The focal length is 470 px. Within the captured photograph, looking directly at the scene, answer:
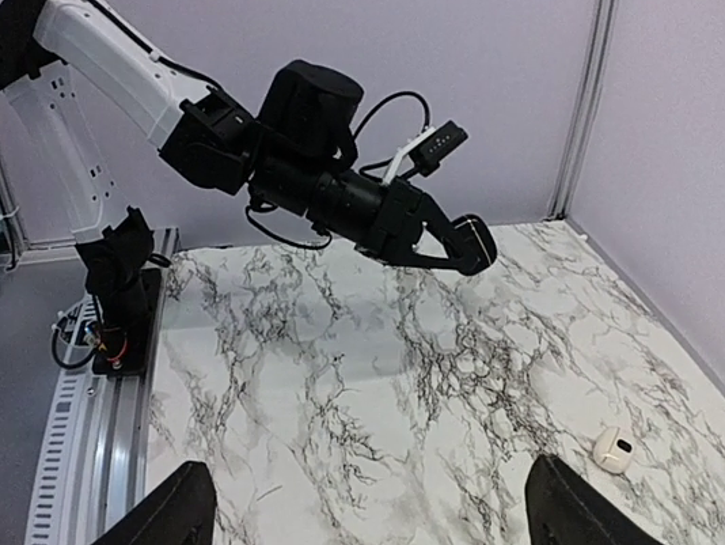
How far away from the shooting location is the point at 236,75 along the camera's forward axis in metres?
0.614

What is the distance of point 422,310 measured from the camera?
2.031ft

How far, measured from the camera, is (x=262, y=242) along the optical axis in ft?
2.525

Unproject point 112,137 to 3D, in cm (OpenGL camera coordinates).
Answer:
(-38.4, 20.1, -62.5)

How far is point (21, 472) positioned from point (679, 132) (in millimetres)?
955

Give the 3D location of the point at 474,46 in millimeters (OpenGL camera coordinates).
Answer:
(177, 356, -668)

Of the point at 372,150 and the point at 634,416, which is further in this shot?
the point at 372,150

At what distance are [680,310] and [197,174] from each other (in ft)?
2.260

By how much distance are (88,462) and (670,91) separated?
0.903 meters

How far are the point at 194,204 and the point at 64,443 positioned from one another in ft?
1.447

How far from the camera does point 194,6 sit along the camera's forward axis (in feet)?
1.771

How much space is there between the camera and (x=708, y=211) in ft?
1.768

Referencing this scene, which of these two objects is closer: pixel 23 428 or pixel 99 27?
pixel 99 27

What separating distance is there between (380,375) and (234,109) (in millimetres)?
325

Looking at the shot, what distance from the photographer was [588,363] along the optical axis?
544 mm

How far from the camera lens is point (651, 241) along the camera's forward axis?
2.175ft

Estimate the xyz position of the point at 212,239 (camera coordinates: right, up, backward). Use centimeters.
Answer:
(-25.6, 5.4, -77.2)

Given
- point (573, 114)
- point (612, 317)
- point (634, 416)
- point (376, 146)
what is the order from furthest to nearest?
point (573, 114)
point (376, 146)
point (612, 317)
point (634, 416)

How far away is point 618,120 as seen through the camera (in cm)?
70.1

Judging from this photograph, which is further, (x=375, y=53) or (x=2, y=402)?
(x=375, y=53)

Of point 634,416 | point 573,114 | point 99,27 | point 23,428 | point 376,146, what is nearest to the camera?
point 99,27

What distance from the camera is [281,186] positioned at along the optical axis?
38.7 cm

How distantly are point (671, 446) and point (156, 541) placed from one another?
22.09 inches
